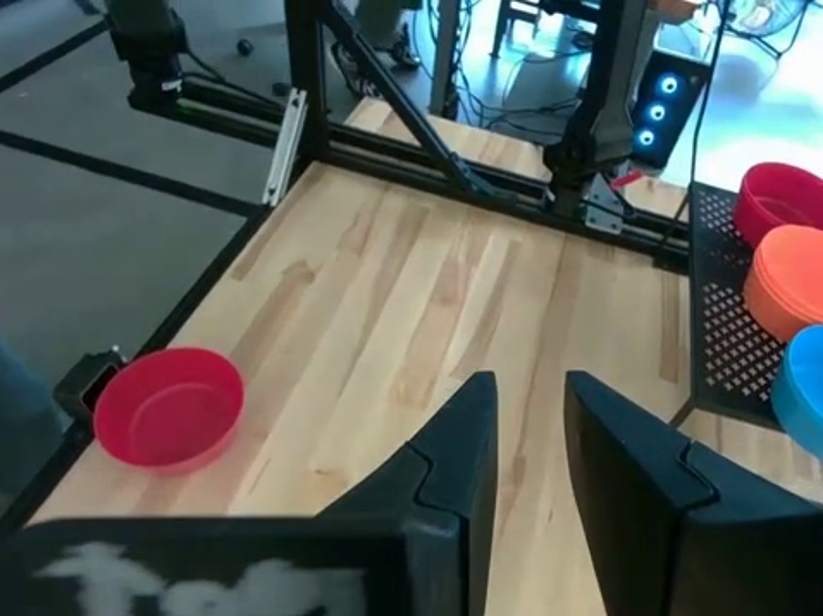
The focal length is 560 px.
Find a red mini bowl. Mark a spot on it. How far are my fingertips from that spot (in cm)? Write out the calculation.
Where the fingertips would meet: at (543, 401), depth ≈ 10.9 cm
Red mini bowl: at (169, 405), depth ≈ 52.5 cm
Forward = object depth − fingertip depth = 52.5 − 10.9 = 41.6 cm
Right of the fingertips ≈ -31.1 cm
Down from the fingertips ≈ 7.5 cm
Distance = √(forward² + right² + down²) = √(41.6² + (-31.1)² + 7.5²) = 52.5 cm
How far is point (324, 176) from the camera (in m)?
0.780
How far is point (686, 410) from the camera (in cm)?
49.5
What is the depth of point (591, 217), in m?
0.776
